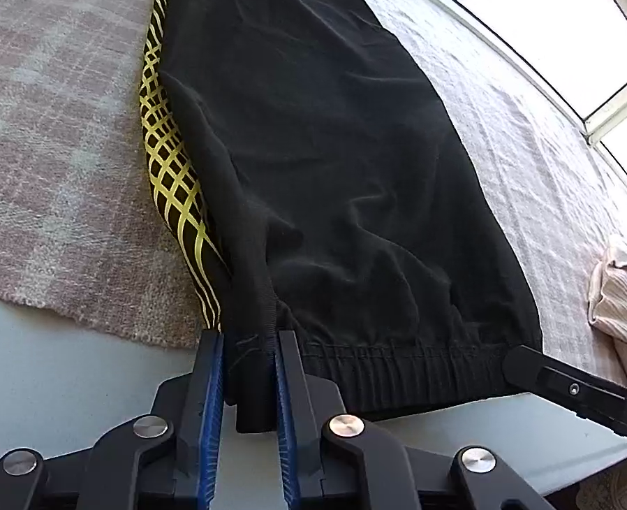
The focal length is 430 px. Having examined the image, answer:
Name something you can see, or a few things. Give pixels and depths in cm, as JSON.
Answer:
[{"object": "black trousers", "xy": [313, 120], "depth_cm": 25.4}]

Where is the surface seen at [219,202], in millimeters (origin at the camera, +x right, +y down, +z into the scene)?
(-34, -19, 155)

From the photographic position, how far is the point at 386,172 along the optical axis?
26.4 centimetres

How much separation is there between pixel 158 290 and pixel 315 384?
9.2 centimetres

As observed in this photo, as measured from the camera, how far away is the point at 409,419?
207 mm

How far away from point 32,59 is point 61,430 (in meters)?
0.180

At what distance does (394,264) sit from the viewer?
8.09 inches

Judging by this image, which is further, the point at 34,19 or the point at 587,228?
the point at 587,228

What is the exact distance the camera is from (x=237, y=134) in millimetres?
214

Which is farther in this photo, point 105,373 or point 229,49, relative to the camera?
point 229,49

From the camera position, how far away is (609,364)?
40.1 centimetres

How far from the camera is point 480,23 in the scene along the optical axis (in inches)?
29.69

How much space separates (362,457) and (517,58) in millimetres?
984

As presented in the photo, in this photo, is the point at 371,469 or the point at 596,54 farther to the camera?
the point at 596,54

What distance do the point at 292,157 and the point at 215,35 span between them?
103 millimetres

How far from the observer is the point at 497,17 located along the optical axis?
75.2 cm

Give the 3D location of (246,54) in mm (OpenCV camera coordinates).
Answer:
(-41, -129, 255)

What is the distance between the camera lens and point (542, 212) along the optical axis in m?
0.454
